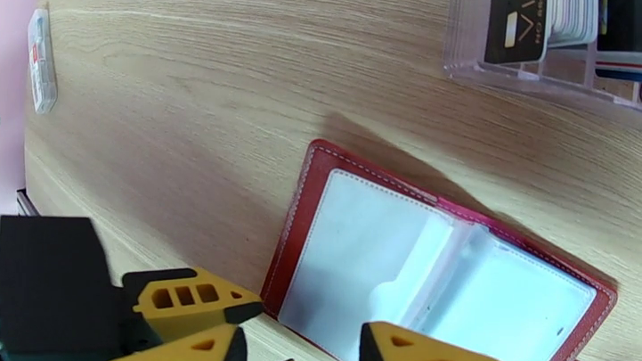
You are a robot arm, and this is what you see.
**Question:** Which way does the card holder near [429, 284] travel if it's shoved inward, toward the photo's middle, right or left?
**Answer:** left

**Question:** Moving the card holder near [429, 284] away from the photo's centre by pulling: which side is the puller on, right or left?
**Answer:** right

